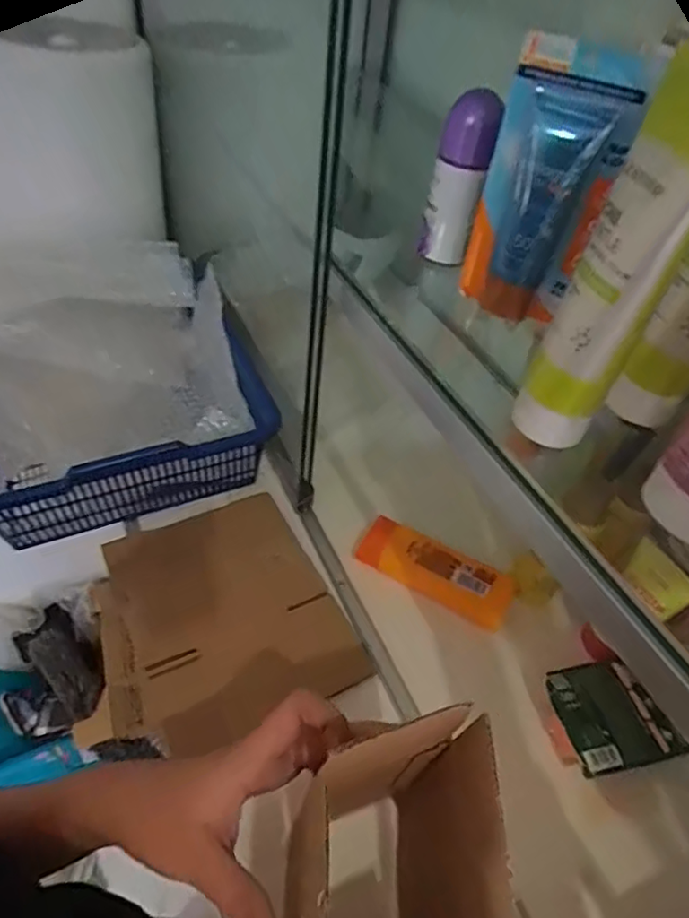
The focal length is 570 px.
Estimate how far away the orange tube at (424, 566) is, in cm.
50.8
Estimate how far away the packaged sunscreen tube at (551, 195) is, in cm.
32.6
